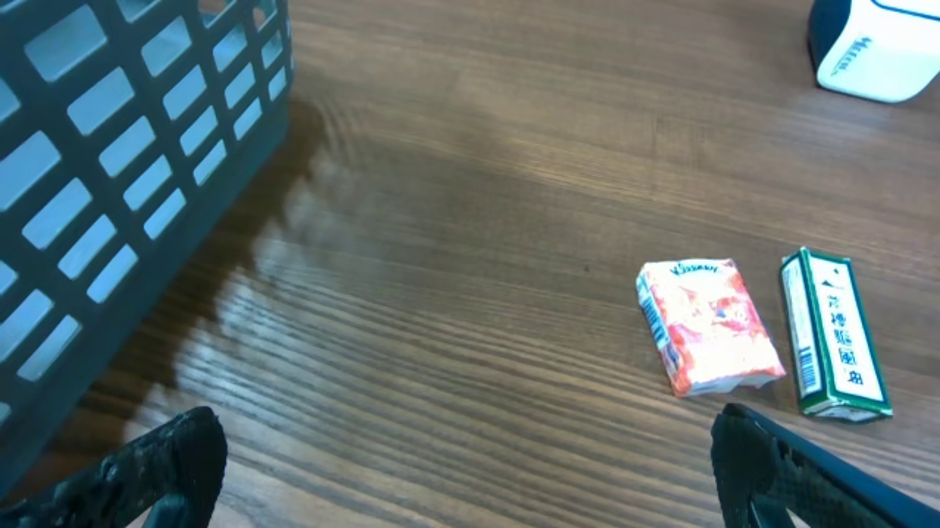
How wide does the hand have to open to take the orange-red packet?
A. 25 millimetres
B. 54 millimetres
B
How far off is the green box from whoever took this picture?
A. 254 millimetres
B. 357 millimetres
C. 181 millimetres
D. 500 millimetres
A
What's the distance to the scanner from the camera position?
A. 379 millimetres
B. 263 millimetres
A
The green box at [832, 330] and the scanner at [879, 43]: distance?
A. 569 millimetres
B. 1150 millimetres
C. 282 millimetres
C
